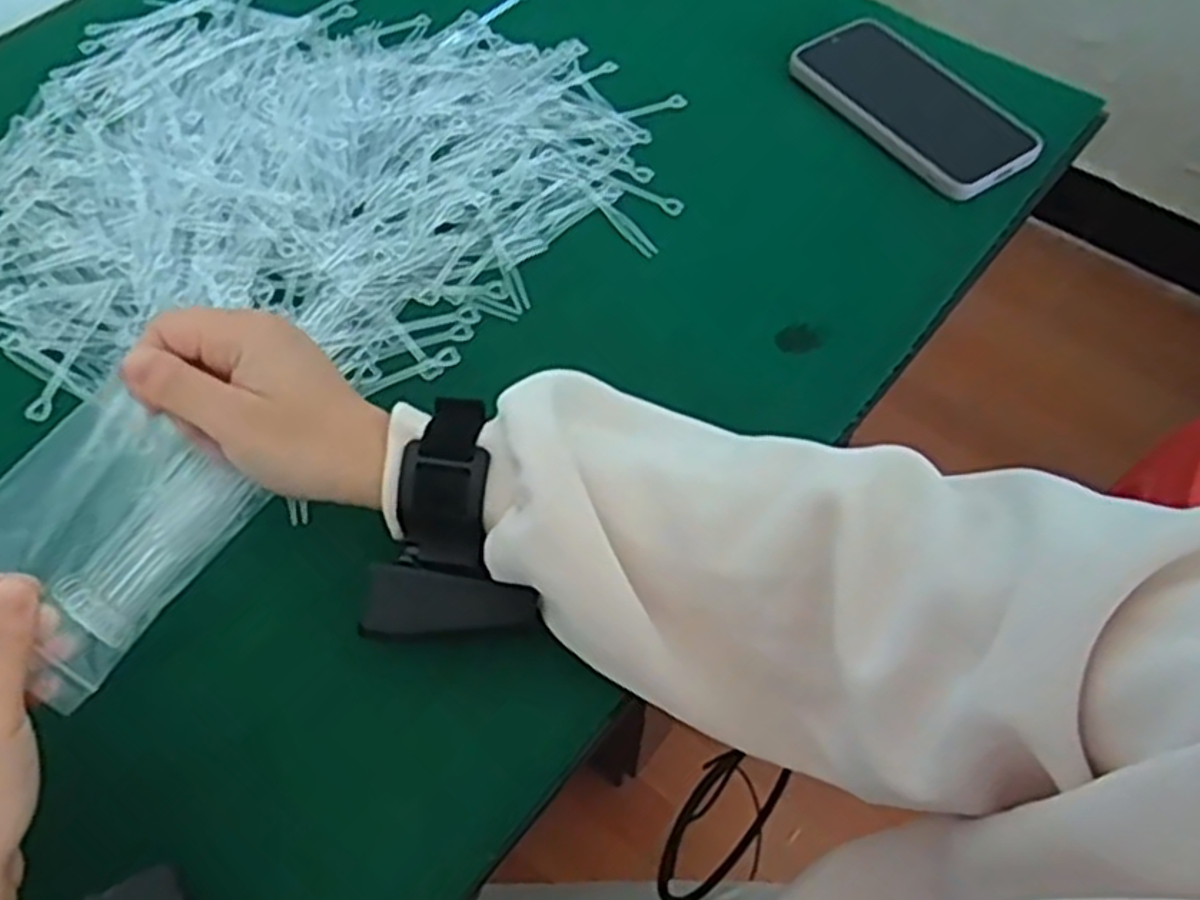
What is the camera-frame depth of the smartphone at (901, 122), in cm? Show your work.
Edges: (815, 38), (1008, 178)
Physical size parallel to the image plane ≈ 15.1 cm
Size in the image = √((1008 − 815)² + (178 − 38)²) = 238 px
Focal length ≈ 970 px
Depth = focal length × physical size / size in the image = 970 × 15.1 / 238 = 61.5 cm
